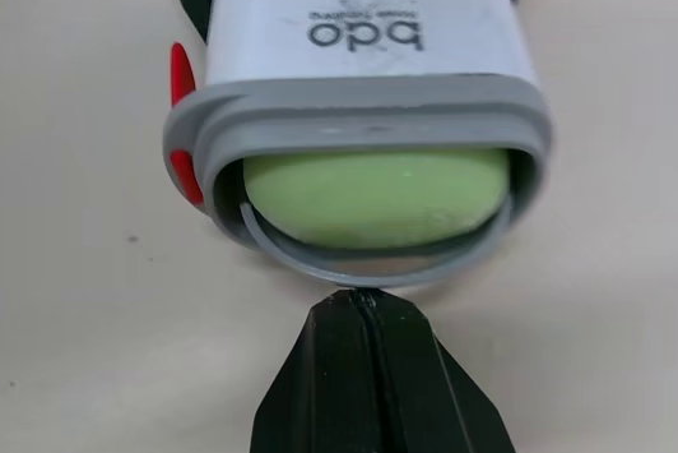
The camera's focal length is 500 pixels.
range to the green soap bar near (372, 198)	8.3 cm
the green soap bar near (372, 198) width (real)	1.7 cm
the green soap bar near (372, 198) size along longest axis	4.4 cm
